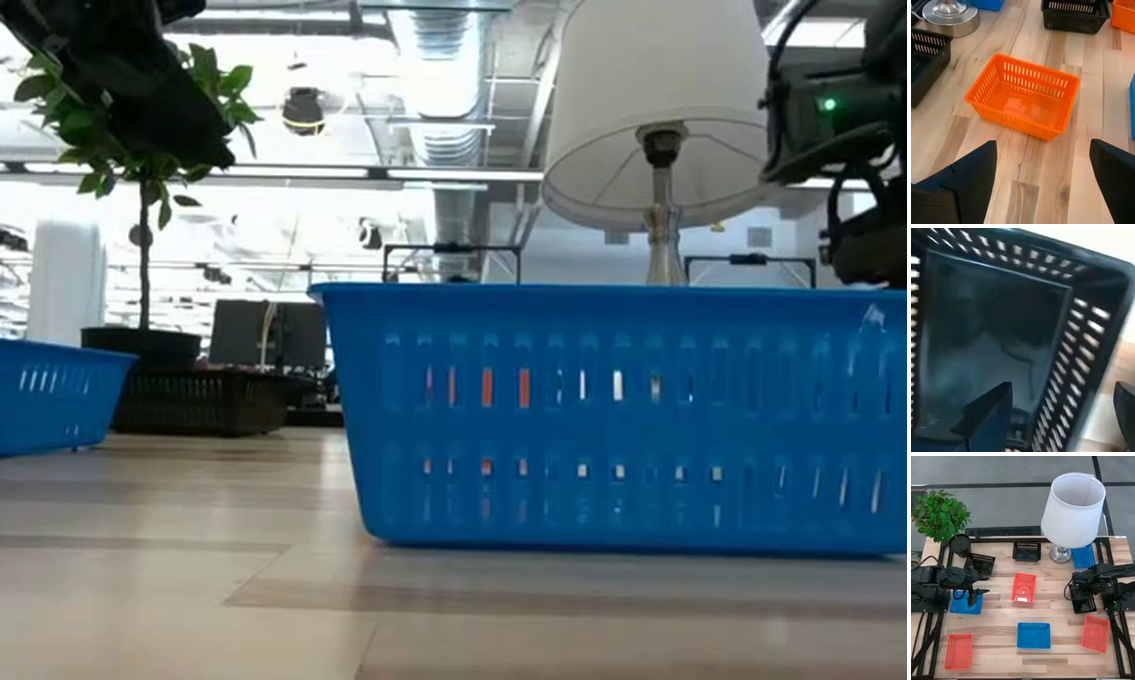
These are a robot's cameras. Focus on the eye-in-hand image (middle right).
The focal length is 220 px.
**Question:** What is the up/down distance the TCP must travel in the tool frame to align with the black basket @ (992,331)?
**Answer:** Up: 16 mm

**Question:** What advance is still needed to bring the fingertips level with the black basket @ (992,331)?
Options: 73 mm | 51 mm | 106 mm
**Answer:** 51 mm

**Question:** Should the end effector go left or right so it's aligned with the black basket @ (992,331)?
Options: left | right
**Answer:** left

